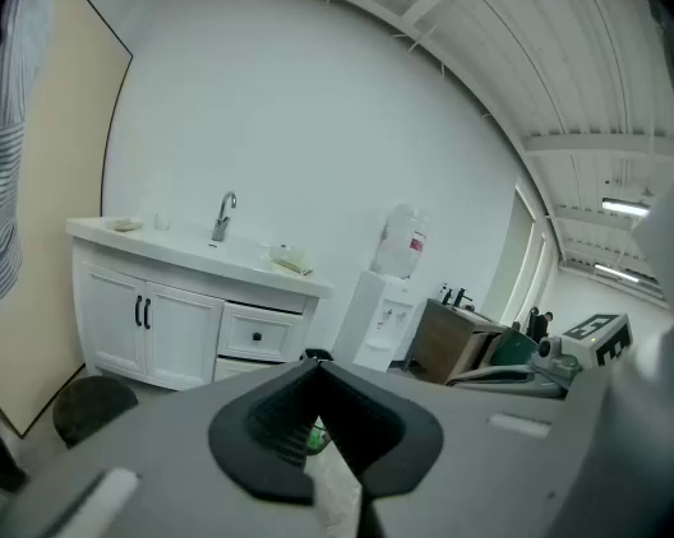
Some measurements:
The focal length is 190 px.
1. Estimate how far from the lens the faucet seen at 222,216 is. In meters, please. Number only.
0.836
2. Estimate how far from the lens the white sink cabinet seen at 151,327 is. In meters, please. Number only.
0.503
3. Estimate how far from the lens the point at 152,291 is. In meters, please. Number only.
0.484
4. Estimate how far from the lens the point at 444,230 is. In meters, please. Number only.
1.524
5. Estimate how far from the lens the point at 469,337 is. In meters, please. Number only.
1.284
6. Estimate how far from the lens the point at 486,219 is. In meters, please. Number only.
1.752
